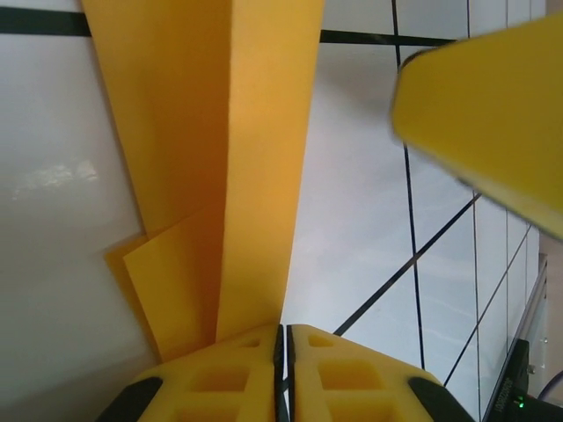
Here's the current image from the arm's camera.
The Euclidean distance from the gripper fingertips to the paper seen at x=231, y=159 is 5.2 centimeters.
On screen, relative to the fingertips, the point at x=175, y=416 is lower.
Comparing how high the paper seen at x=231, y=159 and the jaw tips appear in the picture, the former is higher.
